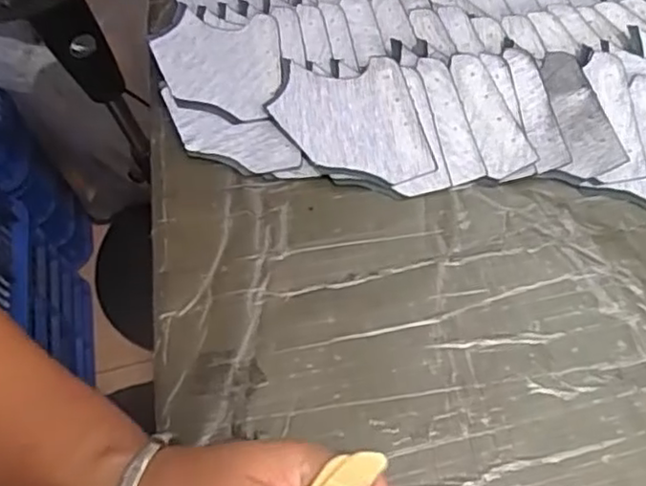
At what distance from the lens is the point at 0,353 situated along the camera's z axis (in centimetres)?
35.9

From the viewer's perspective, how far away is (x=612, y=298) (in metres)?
0.42

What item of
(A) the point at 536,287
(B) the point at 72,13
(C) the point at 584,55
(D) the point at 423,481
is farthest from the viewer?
(B) the point at 72,13

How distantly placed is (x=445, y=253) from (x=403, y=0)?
0.744ft

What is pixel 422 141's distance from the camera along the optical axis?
1.570 ft

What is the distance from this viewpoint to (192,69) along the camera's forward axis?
525 mm

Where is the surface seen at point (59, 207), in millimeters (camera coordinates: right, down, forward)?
(-478, -75, 1229)

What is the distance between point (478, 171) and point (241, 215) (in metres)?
0.18

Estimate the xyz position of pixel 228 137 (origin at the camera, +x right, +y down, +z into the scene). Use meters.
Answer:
(-0.071, -0.083, 0.495)

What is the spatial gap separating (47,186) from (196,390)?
2.954ft

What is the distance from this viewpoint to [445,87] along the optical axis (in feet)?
1.57

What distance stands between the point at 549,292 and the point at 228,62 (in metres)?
0.31

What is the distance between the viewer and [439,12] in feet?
1.68

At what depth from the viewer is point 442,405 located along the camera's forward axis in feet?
1.32

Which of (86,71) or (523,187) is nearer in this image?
(523,187)

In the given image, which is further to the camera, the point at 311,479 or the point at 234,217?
the point at 234,217

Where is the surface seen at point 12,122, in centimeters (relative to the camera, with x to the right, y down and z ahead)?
(-48.6, -19.6, 104.4)

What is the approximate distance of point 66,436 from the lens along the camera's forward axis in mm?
331

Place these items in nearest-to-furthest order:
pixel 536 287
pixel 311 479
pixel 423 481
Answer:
pixel 311 479, pixel 423 481, pixel 536 287

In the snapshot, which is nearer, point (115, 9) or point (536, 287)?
point (536, 287)

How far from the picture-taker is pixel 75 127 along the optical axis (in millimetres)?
1043

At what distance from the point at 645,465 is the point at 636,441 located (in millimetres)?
13

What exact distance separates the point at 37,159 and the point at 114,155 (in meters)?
0.17
